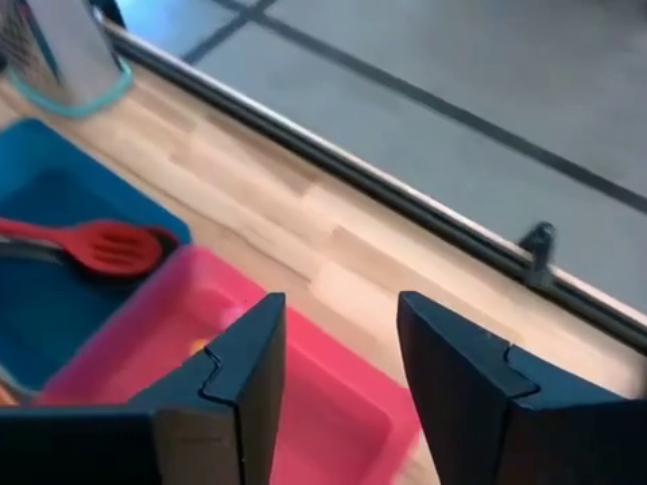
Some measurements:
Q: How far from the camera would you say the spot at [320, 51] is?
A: approx. 1.94 m
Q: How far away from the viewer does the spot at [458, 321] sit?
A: approx. 0.09 m
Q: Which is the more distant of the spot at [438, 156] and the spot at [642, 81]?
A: the spot at [642, 81]
